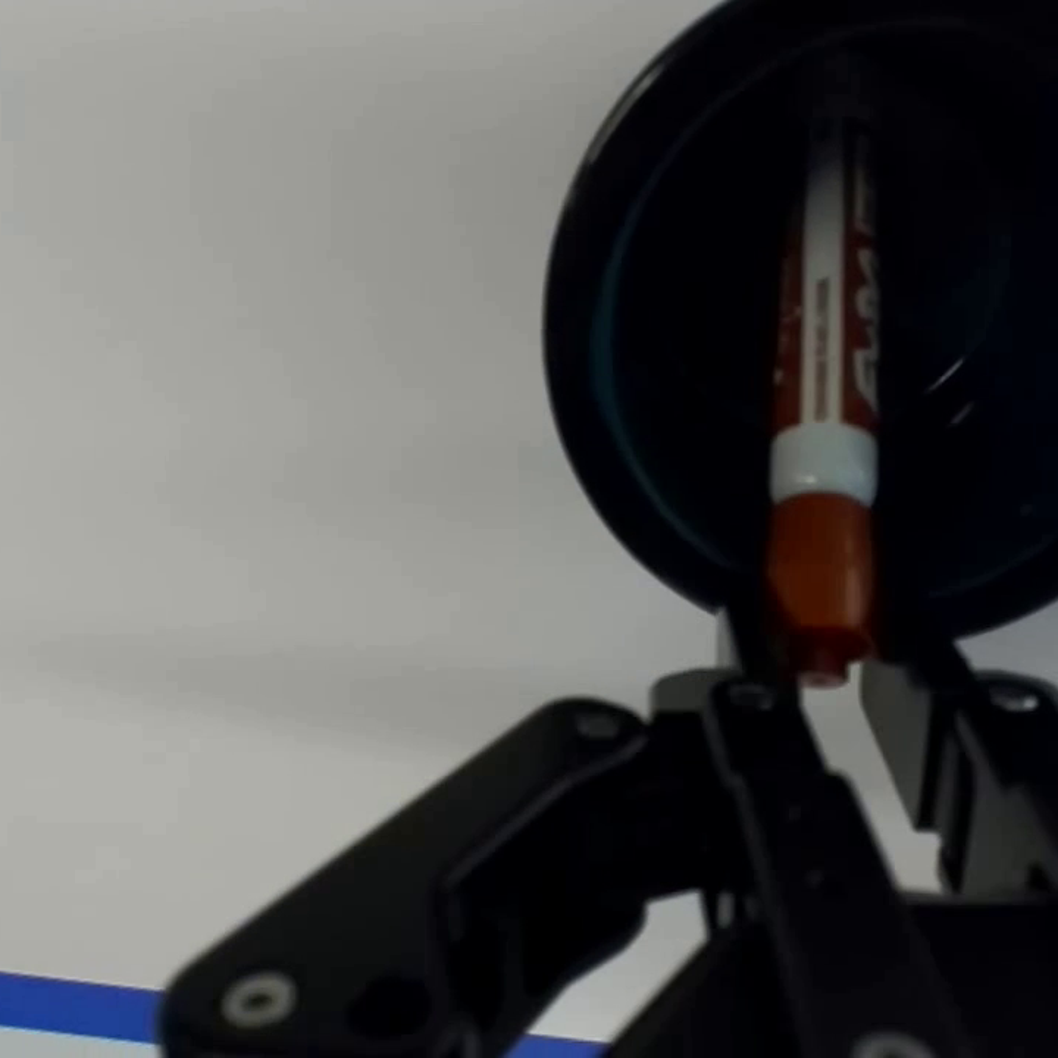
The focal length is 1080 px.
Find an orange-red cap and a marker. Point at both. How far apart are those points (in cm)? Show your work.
Orange-red cap: pixel (819, 523), depth ≈ 16.3 cm
Marker: pixel (825, 465), depth ≈ 16.6 cm
Gap in the image plane ≈ 0.9 cm
Depth gap = 16.6 - 16.3 = 0.3 cm
Total distance = sqrt(gap in the image plane^2 + depth gap^2) = sqrt(0.9^2 + 0.3^2) = 0.9 cm
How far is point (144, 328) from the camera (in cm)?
25.5
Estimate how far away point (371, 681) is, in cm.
29.2
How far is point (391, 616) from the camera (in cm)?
28.4
